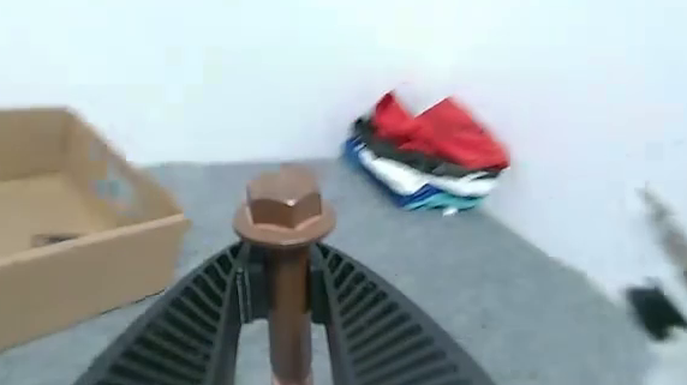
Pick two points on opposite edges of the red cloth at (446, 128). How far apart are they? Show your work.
True size: about 17.8 cm
Opposite edges: (376, 107), (501, 145)
Size in the image = sqrt((501 - 376)^2 + (145 - 107)^2) = 131 px
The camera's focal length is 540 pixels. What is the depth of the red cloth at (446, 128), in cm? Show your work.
Distance from the camera = focal length * true size / size in the image = 540 * 17.8 / 131 = 73.4 cm
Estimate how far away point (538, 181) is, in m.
0.721
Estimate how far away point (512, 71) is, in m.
0.736
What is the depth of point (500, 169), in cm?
74.7
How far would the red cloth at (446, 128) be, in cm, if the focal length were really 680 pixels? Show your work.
Distance from the camera = focal length * true size / size in the image = 680 * 17.8 / 131 = 92.4 cm
